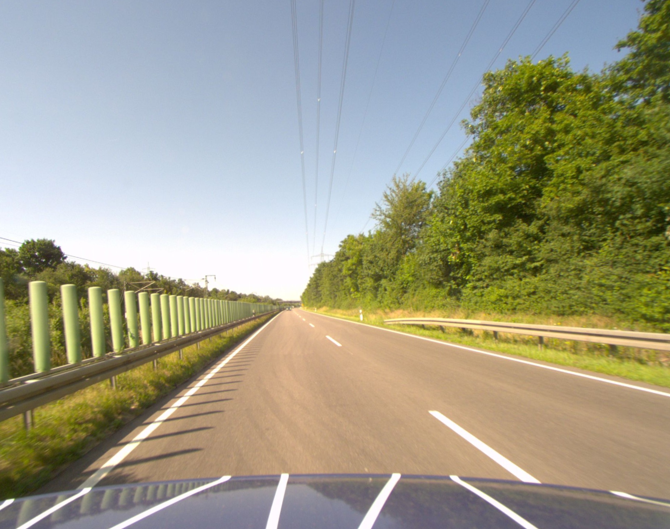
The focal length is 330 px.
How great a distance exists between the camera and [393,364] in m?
9.05

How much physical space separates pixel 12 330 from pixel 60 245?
66420 mm

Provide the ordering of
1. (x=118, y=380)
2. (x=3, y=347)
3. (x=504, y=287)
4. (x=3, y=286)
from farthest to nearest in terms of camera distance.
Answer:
(x=3, y=286) → (x=504, y=287) → (x=3, y=347) → (x=118, y=380)

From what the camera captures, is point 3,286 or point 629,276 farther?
point 3,286

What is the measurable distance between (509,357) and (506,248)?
8.20 metres

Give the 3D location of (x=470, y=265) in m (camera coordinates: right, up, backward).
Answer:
(7.19, -0.20, -19.63)

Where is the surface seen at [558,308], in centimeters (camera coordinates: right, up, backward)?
(806, -176, -1343)

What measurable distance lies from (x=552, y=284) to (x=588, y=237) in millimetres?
2022

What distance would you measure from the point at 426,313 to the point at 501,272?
8.17 m

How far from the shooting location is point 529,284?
1557cm

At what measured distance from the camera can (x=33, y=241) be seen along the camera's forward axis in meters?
52.3

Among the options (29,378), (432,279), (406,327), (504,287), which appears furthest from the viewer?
(432,279)

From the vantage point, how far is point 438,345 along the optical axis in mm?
12806

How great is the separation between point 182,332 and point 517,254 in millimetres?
14312

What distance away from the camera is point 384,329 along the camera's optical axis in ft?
67.1

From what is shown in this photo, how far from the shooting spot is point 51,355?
6.36m

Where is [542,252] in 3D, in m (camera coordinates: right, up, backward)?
(9.19, 0.37, -16.82)

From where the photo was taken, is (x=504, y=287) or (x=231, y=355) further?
(x=504, y=287)

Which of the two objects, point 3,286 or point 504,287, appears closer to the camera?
point 504,287

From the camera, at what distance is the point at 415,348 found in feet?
39.3

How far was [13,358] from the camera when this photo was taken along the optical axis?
568cm

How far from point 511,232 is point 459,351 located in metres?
7.77

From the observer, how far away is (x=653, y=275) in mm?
10915
